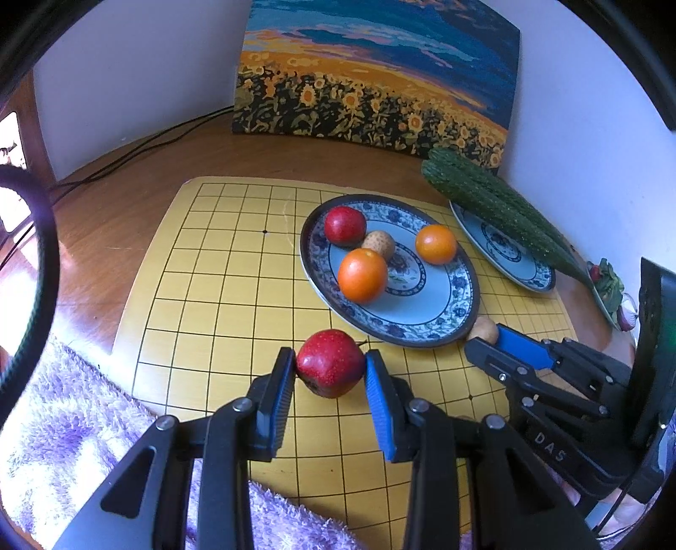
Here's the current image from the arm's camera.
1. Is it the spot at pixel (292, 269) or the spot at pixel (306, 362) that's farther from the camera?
the spot at pixel (292, 269)
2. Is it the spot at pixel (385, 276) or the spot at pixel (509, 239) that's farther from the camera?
the spot at pixel (509, 239)
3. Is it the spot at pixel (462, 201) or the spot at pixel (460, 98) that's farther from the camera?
the spot at pixel (460, 98)
